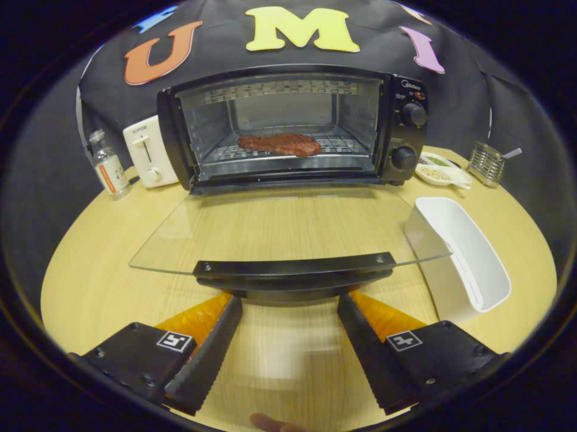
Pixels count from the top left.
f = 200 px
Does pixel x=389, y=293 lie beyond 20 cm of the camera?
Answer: No
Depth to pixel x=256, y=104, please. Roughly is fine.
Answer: 35 cm
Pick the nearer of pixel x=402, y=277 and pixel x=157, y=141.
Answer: Pixel x=402, y=277
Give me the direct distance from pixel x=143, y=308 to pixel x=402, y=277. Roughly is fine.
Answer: 25 cm
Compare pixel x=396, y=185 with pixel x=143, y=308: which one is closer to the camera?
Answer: Pixel x=143, y=308
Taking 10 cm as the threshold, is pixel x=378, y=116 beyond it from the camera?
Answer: Yes
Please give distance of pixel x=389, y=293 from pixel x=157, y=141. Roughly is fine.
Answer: 40 cm
